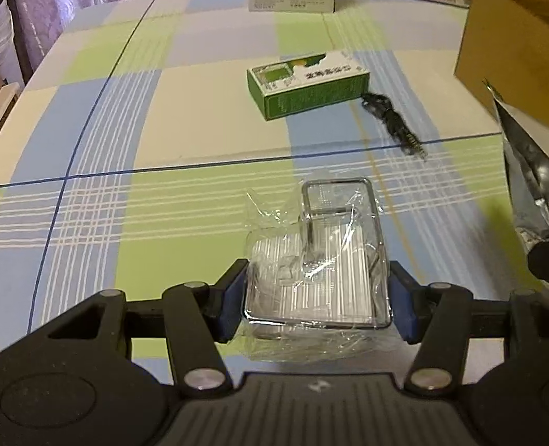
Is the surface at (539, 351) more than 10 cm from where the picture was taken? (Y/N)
N
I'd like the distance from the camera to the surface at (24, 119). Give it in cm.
38.5 cm
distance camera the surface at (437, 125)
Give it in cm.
34.8 cm
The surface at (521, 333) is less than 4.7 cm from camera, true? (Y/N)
N
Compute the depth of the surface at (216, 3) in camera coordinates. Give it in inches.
21.3 in
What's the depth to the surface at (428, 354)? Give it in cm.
6.9 cm
